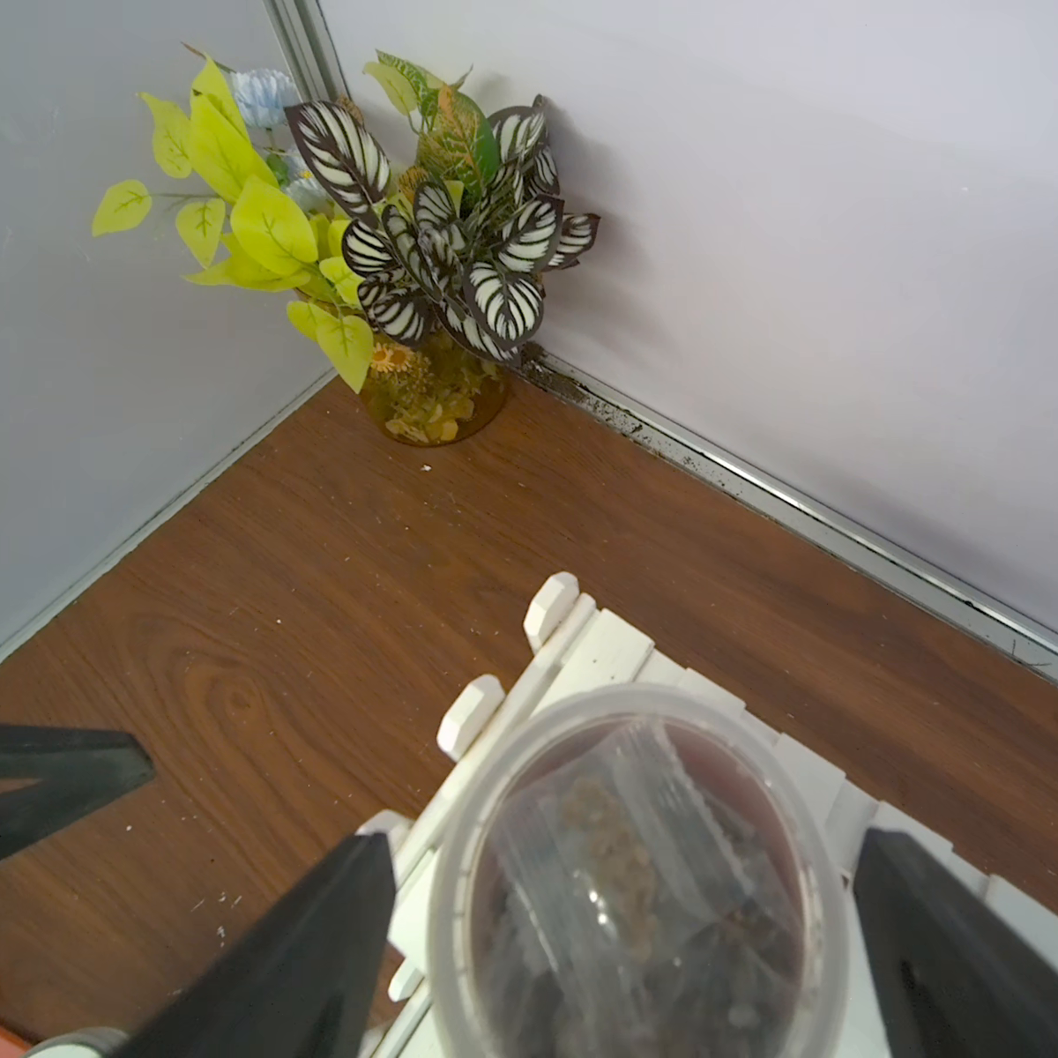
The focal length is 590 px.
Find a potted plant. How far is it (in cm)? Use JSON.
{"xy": [412, 255], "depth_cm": 35.2}
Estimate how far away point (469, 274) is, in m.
0.375
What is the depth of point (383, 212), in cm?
33.7
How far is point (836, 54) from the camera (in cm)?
30.6
